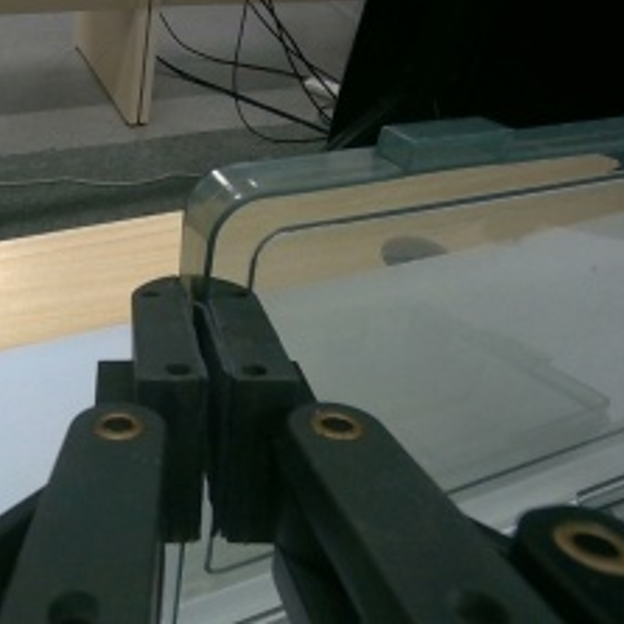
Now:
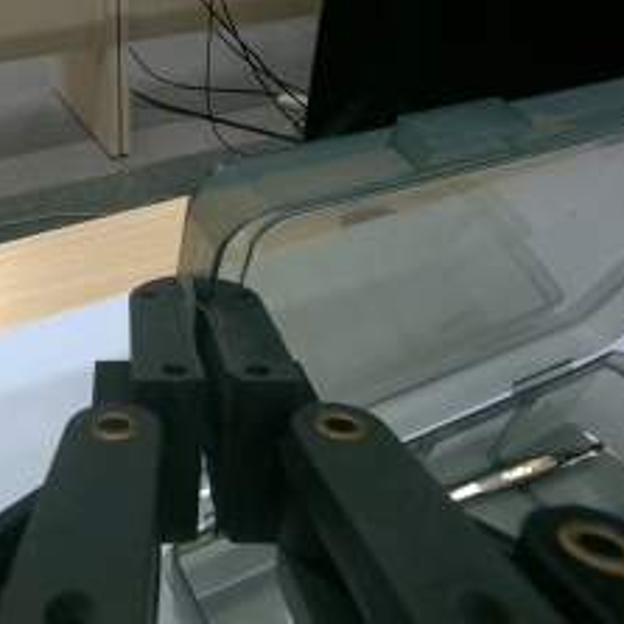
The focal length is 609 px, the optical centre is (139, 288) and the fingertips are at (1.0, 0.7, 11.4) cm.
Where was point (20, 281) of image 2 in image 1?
[34, 285]
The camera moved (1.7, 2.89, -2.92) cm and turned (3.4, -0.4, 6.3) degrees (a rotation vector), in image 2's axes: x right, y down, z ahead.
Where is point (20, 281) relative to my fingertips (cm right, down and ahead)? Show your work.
Same point in image 1: (34, 285)
Lens distortion: small
Without the rotation = (34, 285) rotated by (-3.4, 0.4, -6.3) degrees = (40, 332)
Shift in y = 332 - 281 = 51 px
Pixels from centre = 332 - 288 = 44 px
Depth = (focal length * move down - pixels from centre * move ahead) / shift = (609 * 2.89 - 44 * (-2.92)) / 51 = (1760.01 - (-128.48)) / 51 = 1888.49 / 51 = 37.0 cm
Right of the camera = (x - centre x) * depth / focal length = (20 - 139) * 37.0 / 609 = -7.2 cm
Down from the camera = (y - centre y) * depth / focal length = (281 - 288) * 37.0 / 609 = -0.4 cm
Offset = (right, down, depth) - fingertips = (-7.2, -0.4, 37.0) - (1.0, 0.7, 11.4) = (-8.2, -1.1, 25.6) cm
Would closing now pinch that exact spot? no
